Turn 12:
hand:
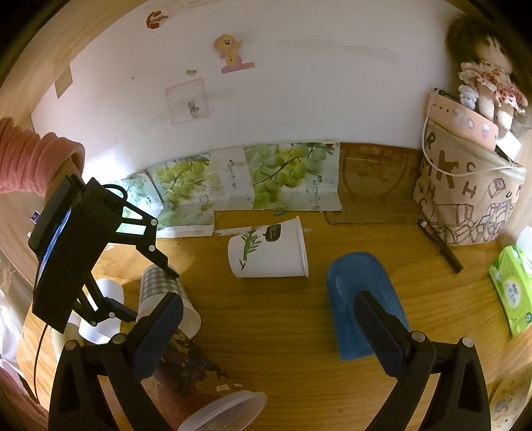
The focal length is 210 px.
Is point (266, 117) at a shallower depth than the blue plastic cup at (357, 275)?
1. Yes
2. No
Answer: 2.
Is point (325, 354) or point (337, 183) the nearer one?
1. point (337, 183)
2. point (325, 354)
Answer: 2.
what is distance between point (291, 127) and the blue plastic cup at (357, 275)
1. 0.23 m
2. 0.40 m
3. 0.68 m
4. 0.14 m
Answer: 1.
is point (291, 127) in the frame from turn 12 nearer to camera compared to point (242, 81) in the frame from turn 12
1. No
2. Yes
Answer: 1.
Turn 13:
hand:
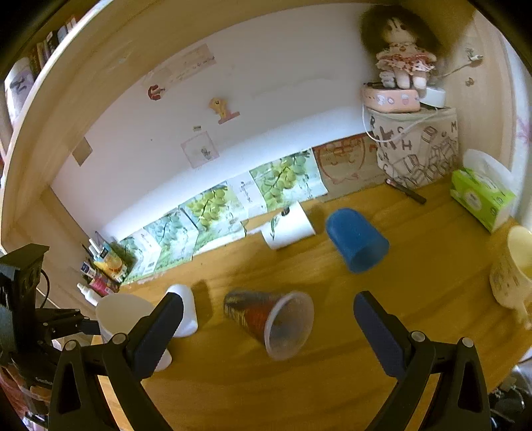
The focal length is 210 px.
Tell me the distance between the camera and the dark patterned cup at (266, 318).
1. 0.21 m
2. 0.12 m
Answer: 1.
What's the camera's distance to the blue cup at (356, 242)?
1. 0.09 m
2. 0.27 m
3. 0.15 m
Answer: 2.
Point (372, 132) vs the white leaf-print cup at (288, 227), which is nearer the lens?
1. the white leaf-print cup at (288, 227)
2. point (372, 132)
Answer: 1.
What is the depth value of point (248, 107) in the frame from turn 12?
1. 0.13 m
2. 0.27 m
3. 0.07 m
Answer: 2.
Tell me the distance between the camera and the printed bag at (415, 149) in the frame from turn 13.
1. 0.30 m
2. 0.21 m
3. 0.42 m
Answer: 1.
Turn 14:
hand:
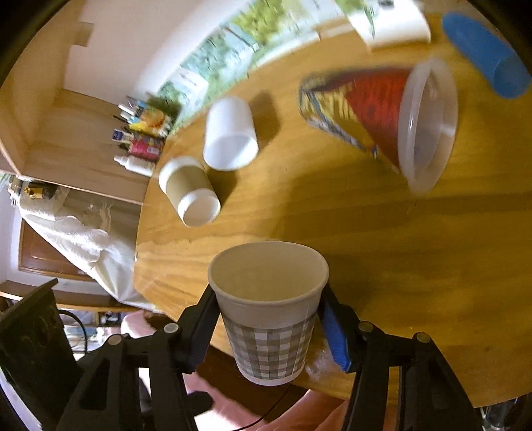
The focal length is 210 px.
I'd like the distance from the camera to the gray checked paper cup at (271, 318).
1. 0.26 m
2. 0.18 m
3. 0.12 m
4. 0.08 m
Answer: 4.
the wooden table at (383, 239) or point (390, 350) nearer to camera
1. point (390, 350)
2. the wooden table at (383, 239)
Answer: 1.
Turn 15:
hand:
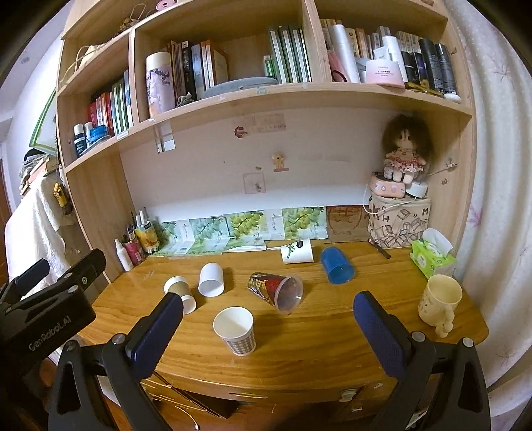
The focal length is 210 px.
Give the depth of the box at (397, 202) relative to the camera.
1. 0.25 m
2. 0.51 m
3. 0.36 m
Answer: 2.
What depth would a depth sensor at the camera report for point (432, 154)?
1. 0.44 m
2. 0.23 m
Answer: 1.
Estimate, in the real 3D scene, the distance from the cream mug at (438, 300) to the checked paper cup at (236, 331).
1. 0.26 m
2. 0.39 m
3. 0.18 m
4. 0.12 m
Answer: 2.
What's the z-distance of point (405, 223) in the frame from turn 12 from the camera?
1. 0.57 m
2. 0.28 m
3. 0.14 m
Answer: 2.
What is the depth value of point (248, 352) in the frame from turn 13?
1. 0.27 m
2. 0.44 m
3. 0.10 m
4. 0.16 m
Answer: 1.
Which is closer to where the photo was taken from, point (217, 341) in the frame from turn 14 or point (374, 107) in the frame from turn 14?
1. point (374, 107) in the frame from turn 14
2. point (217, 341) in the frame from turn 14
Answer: 1.
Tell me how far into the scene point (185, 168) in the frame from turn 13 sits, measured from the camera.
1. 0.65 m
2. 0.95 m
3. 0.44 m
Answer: 3.
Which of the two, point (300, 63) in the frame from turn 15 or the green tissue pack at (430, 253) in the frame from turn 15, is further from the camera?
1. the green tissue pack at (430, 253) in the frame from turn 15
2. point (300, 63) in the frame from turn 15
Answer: 1.
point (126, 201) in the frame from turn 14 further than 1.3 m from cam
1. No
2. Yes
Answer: 1.
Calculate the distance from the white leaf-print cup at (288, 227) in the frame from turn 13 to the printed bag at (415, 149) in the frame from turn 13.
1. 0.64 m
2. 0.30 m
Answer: 2.
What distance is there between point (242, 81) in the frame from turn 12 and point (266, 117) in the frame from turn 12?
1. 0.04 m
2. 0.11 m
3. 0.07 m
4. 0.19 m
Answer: 3.
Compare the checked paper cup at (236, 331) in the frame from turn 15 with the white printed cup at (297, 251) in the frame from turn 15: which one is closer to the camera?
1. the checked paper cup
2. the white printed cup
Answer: 1.
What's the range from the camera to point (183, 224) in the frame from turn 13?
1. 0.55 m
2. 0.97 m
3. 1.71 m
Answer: 1.
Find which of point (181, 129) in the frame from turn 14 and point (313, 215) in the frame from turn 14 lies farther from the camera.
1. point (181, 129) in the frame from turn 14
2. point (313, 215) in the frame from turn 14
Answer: 1.
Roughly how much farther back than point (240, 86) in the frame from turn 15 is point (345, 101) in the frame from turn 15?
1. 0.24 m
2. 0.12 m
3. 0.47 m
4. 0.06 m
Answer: 4.
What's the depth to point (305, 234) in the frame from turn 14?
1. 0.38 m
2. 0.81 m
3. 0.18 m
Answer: 3.
